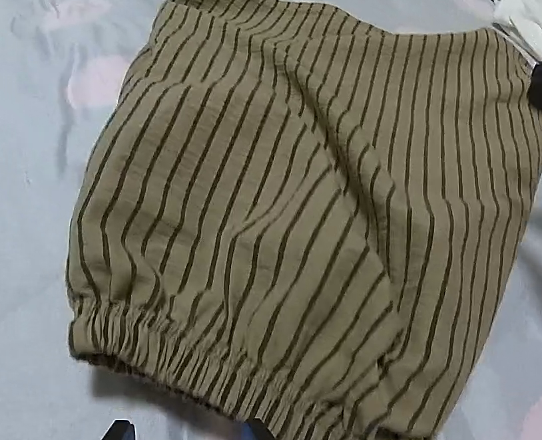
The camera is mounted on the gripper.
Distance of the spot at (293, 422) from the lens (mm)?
202
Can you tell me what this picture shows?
A tan or olive garment with dark stripes, which looks like shorts, lies on a pale cloth, with dark tips poking in at the bottom edge and bits of something white and something black at the right.
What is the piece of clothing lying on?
The clothing is lying on a pale bluish-grey cloth with faint pink patches.
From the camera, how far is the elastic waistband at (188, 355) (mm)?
209
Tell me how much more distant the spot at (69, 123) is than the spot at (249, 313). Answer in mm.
143
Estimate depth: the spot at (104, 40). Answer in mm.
447
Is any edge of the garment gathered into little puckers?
Yes, the edge at the lower left is gathered into puckers.
